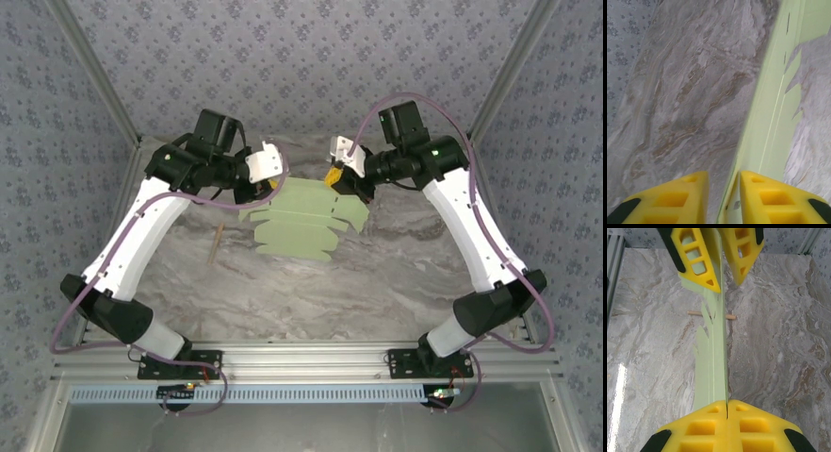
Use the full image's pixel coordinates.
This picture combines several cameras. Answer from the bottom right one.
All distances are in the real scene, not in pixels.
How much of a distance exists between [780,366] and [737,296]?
25.2cm

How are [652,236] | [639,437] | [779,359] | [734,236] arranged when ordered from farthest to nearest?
[652,236] > [779,359] > [639,437] > [734,236]

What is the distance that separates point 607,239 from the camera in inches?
25.42

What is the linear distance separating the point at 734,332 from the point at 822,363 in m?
0.258

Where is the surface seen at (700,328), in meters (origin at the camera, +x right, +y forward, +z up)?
(-0.051, 0.499, 0.031)

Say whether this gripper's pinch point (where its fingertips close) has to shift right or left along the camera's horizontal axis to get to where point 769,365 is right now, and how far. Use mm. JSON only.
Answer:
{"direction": "right", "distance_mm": 129}

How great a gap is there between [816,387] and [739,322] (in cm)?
26.9

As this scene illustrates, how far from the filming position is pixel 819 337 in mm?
535

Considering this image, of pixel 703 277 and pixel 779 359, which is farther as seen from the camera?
pixel 779 359

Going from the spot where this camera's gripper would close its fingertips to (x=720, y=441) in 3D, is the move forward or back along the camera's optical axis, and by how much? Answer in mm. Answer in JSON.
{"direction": "back", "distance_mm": 35}

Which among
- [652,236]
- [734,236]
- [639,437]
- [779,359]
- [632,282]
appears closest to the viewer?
[734,236]

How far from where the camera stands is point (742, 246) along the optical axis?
141 millimetres

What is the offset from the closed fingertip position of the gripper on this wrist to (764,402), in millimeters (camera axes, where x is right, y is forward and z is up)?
(104, 334, -113)

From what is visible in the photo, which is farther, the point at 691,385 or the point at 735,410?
the point at 691,385

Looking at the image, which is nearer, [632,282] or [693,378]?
[693,378]

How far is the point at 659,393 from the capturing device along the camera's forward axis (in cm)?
41.6

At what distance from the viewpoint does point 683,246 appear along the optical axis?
0.124 meters

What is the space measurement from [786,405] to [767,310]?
0.925 ft

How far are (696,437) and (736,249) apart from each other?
0.410ft

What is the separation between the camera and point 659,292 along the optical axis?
557mm

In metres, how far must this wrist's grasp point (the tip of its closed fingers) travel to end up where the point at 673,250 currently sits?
0.107

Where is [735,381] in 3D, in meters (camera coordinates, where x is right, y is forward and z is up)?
(0.042, 0.446, -0.103)

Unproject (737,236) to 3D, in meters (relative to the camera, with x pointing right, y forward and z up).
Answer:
(0.014, 0.135, 0.078)

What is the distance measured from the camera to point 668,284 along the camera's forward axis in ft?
1.887

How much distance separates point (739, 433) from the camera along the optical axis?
0.062m

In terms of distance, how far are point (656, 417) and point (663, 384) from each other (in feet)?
0.232

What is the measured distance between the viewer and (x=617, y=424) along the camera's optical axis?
0.378 m
